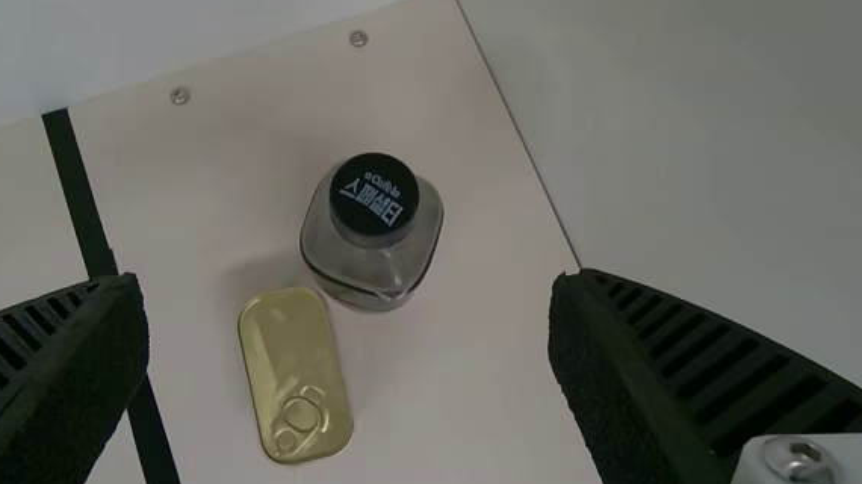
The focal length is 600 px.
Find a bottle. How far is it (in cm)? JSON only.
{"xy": [375, 217], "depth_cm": 25.1}
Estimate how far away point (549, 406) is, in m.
0.396
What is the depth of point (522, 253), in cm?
42.0
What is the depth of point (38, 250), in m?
0.405
